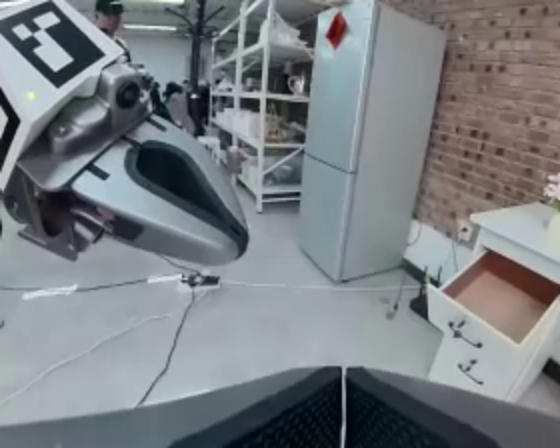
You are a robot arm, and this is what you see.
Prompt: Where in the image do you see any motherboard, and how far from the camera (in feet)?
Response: Not found

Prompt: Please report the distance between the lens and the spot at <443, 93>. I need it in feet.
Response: 5.0

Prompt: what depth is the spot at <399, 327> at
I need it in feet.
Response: 4.6

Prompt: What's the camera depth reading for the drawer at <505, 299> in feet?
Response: 2.6

